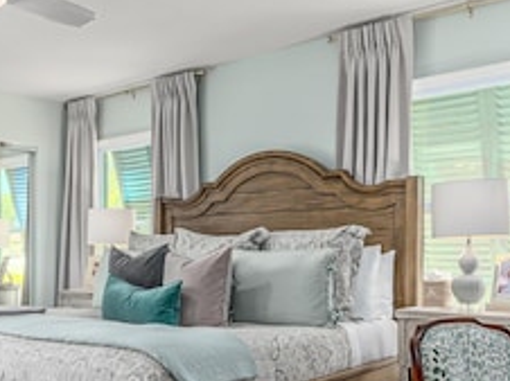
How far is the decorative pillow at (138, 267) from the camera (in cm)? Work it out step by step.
Opposite edges: (107, 267), (164, 267)
Real size ≈ 32.3 cm
Size in pixels = 164 − 107 = 57 px
Focal length ≈ 660 px
Distance from the camera = focal length × real size ÷ size in pixels = 660 × 32.3 ÷ 57 = 374.0 cm
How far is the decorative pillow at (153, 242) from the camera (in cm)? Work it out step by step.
Opposite edges: (129, 241), (173, 244)
Real size ≈ 32.1 cm
Size in pixels = √((173 − 129)² + (244 − 241)²) = 44 px
Distance from the camera = focal length × real size ÷ size in pixels = 660 × 32.1 ÷ 44 = 481.5 cm
